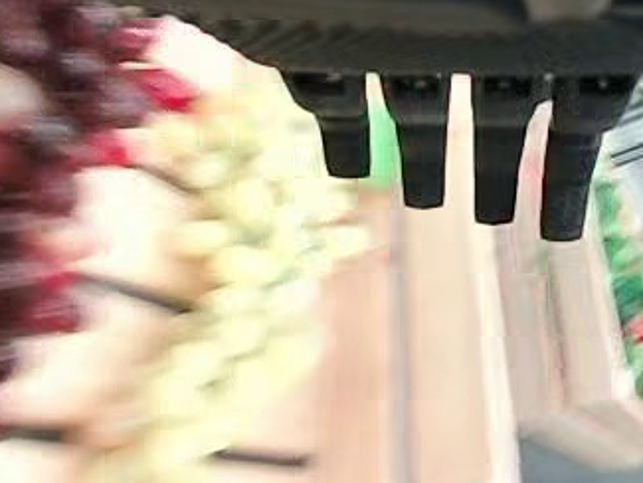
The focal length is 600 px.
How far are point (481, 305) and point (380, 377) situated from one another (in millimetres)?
74

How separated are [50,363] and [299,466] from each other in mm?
139

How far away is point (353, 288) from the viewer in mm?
395

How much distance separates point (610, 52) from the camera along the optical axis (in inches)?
2.56

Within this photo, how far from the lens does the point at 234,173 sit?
344mm

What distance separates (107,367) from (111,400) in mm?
15

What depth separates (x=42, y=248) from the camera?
26.7cm

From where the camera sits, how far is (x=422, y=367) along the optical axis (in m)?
0.34

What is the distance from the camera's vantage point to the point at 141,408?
0.939ft

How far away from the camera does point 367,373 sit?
35.9 centimetres

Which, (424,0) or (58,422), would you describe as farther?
(58,422)

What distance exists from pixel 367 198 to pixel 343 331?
0.311 feet

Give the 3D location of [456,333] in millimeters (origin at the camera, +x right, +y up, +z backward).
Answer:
(77, -52, -335)

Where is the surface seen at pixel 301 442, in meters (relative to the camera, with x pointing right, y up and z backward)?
(-0.010, -0.114, -0.349)

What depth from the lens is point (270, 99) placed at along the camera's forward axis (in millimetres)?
377

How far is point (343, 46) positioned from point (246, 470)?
28.7 centimetres

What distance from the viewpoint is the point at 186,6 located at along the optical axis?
0.07m

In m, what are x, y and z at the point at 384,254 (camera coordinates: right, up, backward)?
(0.042, -0.008, -0.391)
